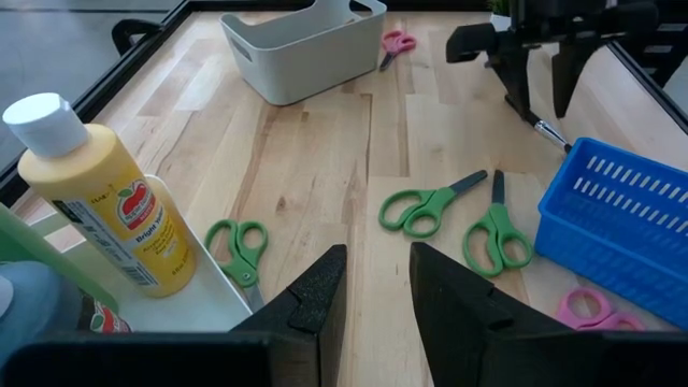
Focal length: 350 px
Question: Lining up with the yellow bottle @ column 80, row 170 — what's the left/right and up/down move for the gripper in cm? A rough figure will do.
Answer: left by 15 and up by 1

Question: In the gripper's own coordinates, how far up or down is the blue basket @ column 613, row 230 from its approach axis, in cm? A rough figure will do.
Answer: down by 8

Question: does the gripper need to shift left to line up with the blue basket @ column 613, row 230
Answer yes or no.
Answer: No.

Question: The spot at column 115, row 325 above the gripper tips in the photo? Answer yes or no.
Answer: No.

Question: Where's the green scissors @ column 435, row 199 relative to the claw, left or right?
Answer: right

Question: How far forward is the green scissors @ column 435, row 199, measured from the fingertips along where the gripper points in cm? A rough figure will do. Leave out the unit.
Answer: 22

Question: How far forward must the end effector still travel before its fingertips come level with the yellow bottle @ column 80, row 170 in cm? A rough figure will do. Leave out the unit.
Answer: 8

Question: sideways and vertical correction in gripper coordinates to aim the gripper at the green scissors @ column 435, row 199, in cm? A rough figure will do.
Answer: right by 7 and down by 6

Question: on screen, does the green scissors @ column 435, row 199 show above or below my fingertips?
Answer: Above.

